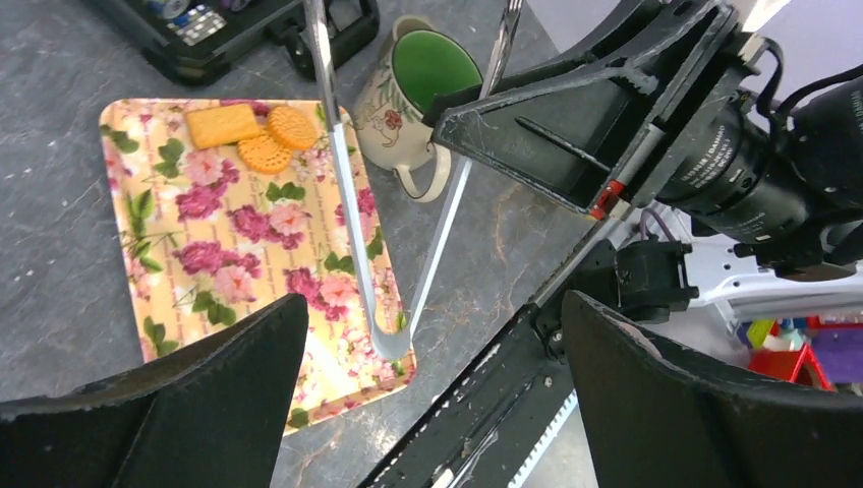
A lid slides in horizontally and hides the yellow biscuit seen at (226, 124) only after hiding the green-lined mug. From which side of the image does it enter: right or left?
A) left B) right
B

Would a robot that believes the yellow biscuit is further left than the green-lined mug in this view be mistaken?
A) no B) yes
A

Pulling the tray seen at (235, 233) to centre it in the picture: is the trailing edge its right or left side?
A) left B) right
A

